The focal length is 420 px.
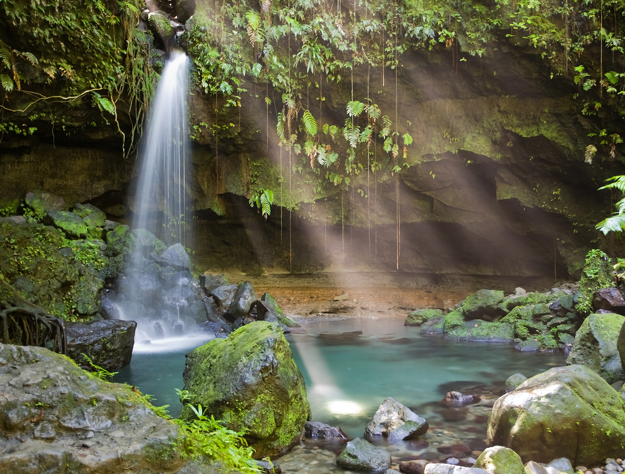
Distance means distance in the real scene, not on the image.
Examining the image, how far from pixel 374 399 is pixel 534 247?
1123cm

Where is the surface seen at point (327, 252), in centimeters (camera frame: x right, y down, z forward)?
(56, 58, 1598)

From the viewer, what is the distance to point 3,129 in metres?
10.2

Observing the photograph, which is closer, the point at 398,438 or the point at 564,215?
the point at 398,438

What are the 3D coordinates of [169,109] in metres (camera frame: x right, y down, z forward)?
(-4.23, -3.79, 12.37)

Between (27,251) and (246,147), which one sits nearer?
(27,251)

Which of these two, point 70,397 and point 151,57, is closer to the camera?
point 70,397

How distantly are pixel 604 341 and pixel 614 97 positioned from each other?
8.42 meters

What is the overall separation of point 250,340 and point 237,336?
363 mm

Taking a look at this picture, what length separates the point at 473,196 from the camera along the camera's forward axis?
578 inches

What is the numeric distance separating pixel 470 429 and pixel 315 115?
1105cm

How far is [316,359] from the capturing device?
8983 mm

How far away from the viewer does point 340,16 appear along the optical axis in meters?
13.0

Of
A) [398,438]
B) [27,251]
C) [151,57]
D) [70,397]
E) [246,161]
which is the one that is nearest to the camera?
[70,397]

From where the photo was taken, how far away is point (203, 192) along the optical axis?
14.3m

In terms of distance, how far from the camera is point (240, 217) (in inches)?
596

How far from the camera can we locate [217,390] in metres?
4.32

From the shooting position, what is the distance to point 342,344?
10.5 meters

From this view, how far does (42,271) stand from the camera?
8618 mm

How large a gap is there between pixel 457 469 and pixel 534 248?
13369 mm

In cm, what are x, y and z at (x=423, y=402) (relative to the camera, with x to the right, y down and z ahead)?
(164, 244, 616)

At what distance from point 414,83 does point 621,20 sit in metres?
5.55

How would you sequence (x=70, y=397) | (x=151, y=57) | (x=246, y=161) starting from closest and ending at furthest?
(x=70, y=397), (x=151, y=57), (x=246, y=161)
